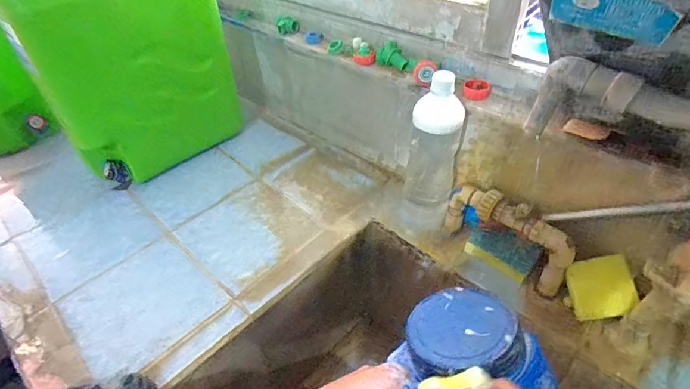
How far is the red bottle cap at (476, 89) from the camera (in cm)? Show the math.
Edge pixels: (461, 89), (491, 89)
Physical size ≈ 4.5 cm
Apparent size = 491 - 461 = 30 px
Focal length ≈ 400 px
Depth = focal length · physical size / apparent size = 400 · 4.5 / 30 = 60.0 cm
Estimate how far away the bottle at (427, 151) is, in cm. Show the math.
Edge pixels: (444, 69), (422, 231)
Physical size ≈ 25.4 cm
Apparent size = √((444 - 422)² + (231 - 69)²) = 163 px
Depth = focal length · physical size / apparent size = 400 · 25.4 / 163 = 62.3 cm
